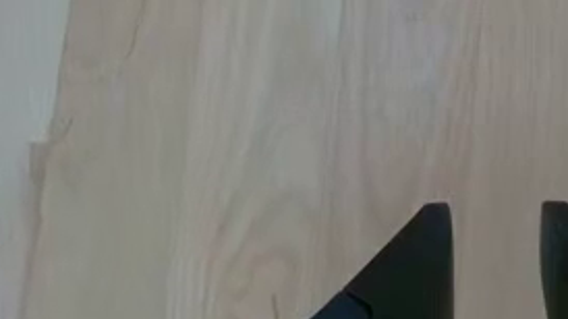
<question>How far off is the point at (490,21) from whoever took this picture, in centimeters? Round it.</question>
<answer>That's 21cm.</answer>
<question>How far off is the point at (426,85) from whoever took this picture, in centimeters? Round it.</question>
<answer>That's 22cm.</answer>
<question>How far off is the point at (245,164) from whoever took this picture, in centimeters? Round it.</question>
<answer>That's 23cm.</answer>
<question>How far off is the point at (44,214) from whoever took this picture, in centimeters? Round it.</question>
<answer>That's 25cm.</answer>
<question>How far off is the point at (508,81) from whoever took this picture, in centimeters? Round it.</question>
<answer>That's 21cm.</answer>
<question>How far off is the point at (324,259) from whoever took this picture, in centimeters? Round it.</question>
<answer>That's 23cm.</answer>
